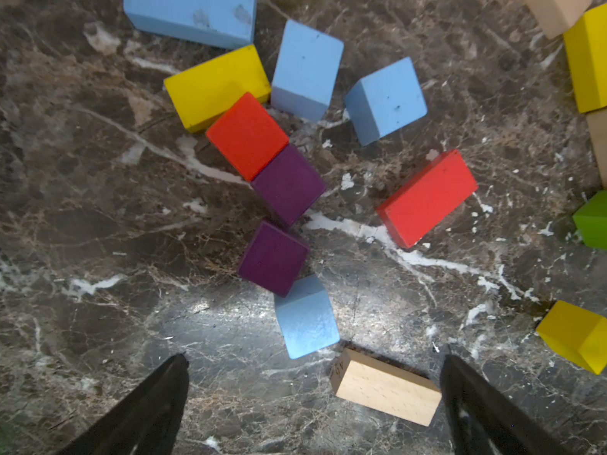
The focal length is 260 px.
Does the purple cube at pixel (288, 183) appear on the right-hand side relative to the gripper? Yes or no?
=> No.
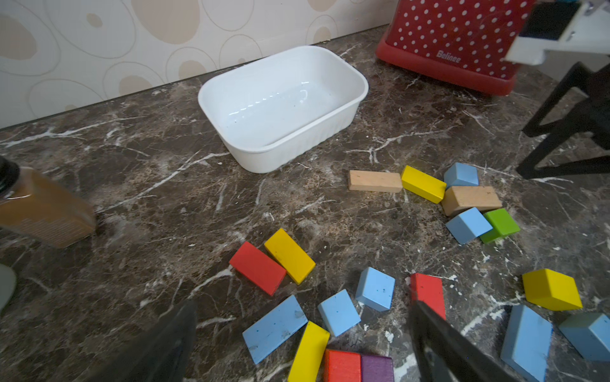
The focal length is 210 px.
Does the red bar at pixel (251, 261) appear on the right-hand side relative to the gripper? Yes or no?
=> No.
